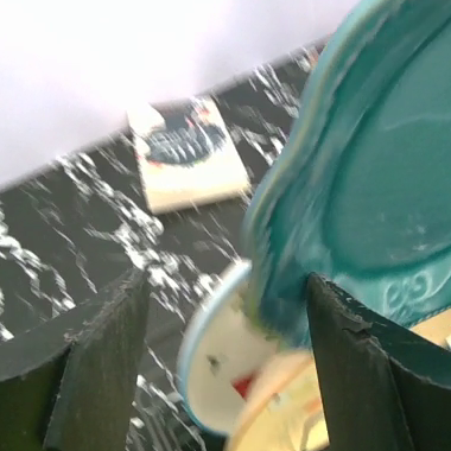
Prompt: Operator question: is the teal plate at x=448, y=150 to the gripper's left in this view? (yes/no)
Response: no

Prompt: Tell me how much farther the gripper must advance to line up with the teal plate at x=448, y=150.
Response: 0.037 meters

